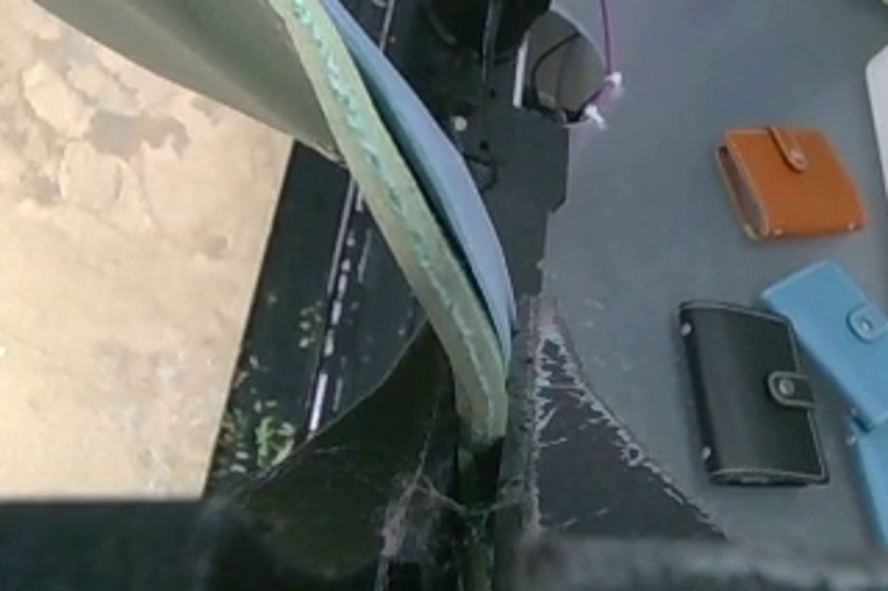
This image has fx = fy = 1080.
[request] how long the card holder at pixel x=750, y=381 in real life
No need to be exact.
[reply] 10 cm
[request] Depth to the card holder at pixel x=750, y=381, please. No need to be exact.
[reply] 62 cm
